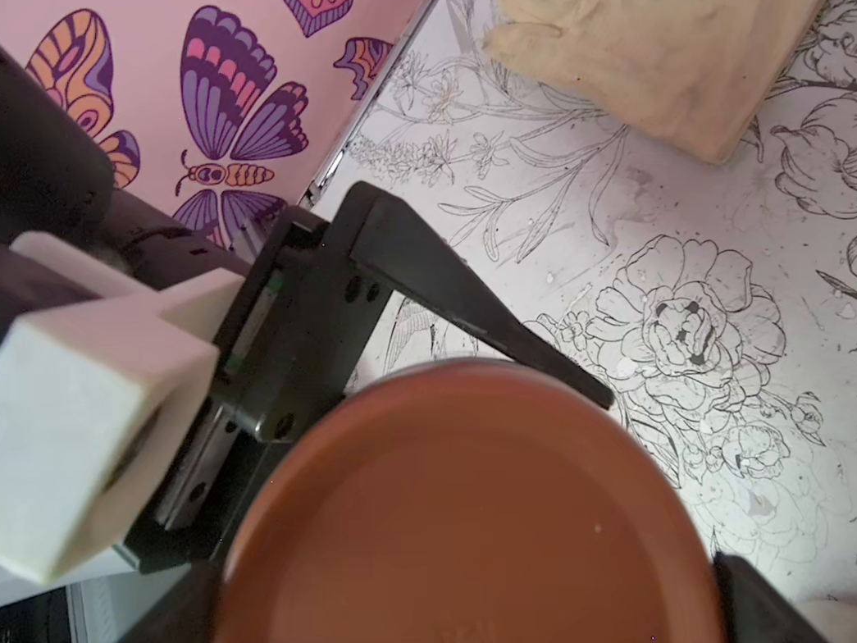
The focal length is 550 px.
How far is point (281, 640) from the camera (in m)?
0.085
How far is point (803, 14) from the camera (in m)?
0.312
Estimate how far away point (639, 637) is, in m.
0.082
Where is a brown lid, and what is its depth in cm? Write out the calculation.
Location: (471, 608)
Opposite edges: (228, 570), (711, 570)
Size in the image = 711 - 228 = 483 px
Physical size ≈ 7.4 cm
Distance = focal length · physical size / size in the image = 550 · 7.4 / 483 = 8.4 cm
